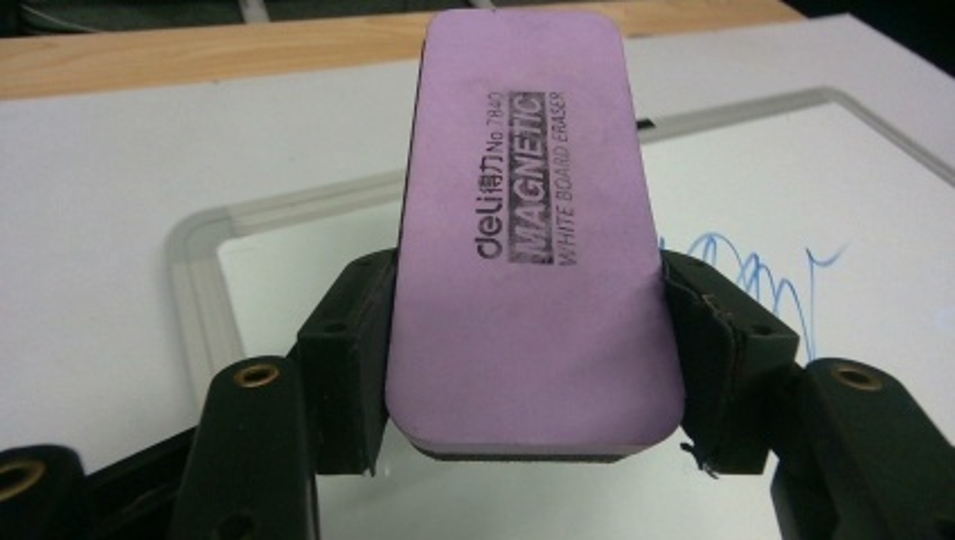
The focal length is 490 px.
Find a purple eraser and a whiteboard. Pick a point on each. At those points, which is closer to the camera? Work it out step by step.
Purple eraser: pixel (534, 365), depth ~ 8.0 cm
Whiteboard: pixel (800, 196), depth ~ 27.9 cm
Depths: 8.0 < 27.9
Closer to the camera: purple eraser
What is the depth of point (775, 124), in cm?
32.2
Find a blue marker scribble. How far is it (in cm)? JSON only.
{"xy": [710, 246], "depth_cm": 24.2}
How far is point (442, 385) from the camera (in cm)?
7.9
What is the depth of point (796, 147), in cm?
31.1
